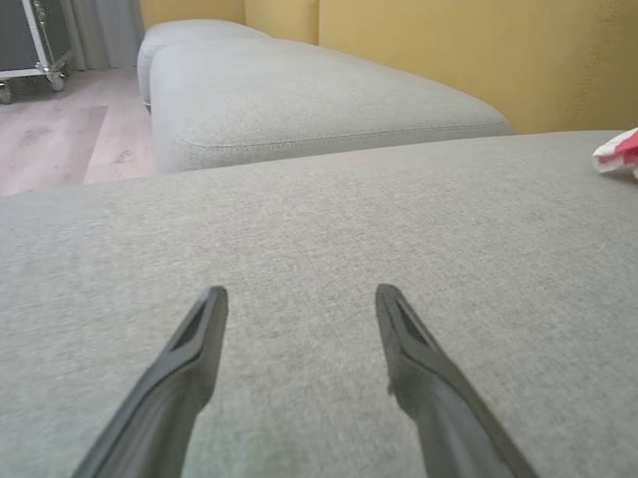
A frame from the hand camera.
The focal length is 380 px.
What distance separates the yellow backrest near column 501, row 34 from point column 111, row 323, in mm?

804 millimetres or so.

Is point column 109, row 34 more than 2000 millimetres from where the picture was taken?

yes

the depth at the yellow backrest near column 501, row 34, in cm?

About 70.8 centimetres.

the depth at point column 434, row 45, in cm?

The camera is 87.5 centimetres from point column 434, row 45.

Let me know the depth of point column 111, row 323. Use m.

0.137 metres.

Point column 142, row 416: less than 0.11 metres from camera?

yes

